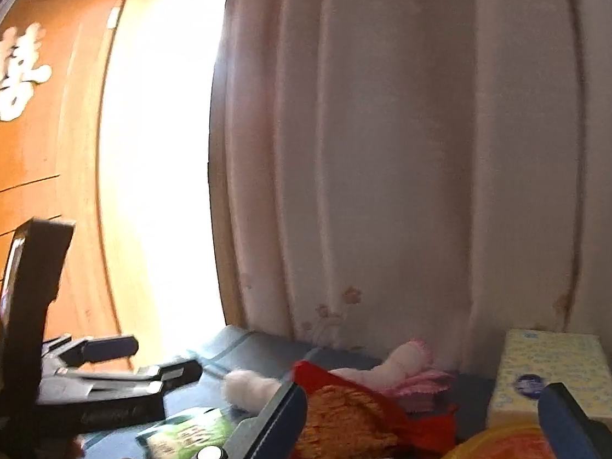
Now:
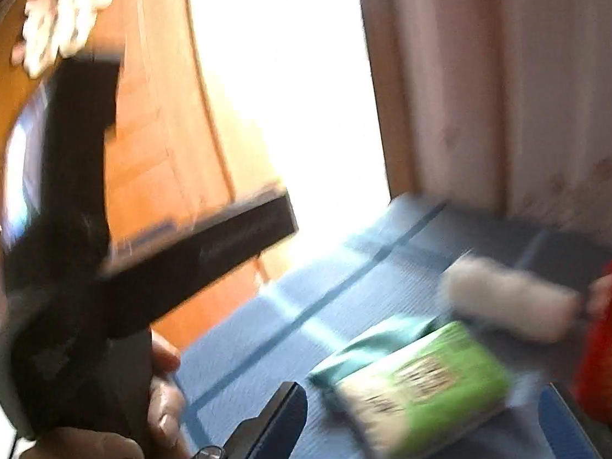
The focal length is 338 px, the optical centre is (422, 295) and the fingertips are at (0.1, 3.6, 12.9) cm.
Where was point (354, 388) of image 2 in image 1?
[154, 440]
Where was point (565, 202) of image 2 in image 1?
[331, 325]
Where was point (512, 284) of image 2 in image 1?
[260, 386]
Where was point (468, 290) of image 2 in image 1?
[235, 391]
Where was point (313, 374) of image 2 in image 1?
[140, 435]
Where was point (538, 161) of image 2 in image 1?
[307, 297]
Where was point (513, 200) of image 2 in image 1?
[297, 327]
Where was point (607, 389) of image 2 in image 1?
[300, 445]
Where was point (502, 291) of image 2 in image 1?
[256, 391]
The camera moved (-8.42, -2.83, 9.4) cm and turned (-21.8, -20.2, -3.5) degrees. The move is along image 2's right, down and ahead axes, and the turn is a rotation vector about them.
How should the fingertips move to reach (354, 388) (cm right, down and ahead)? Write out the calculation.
Match in image 1: (154, 440)
Lens distortion: too large to triangulate
Depth by eye ~ 14.1 cm
Right of the camera ~ -3.0 cm
Down from the camera ~ 4.0 cm
From the fingertips = (right, down, depth) - fingertips = (-3.0, 4.0, 14.1) - (0.1, 3.6, 12.9) = (-3.1, 0.4, 1.2) cm
Is that point where the fingertips would close? maybe
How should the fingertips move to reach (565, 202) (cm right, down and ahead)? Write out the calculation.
Match in image 1: (331, 325)
Lens distortion: too large to triangulate
Depth by eye ~ 24.5 cm
Right of the camera ~ 11.4 cm
Down from the camera ~ -7.4 cm
From the fingertips = (right, down, depth) - fingertips = (11.4, -7.4, 24.5) - (0.1, 3.6, 12.9) = (11.3, -11.0, 11.6) cm
Is that point where the fingertips would close? no
